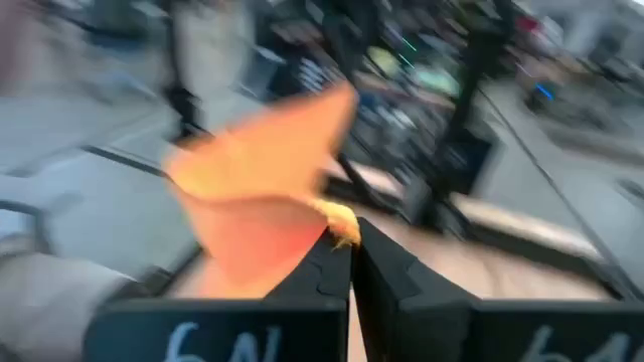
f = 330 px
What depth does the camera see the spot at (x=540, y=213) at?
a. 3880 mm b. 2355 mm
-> b. 2355 mm
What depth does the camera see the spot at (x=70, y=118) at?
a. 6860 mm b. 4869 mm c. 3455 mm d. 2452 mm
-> d. 2452 mm
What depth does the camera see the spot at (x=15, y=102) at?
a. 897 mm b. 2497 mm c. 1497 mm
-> b. 2497 mm
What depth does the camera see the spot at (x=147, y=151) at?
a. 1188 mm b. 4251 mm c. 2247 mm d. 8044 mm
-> c. 2247 mm
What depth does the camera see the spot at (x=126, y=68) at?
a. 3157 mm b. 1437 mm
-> a. 3157 mm
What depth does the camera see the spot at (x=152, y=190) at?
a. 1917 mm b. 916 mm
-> a. 1917 mm
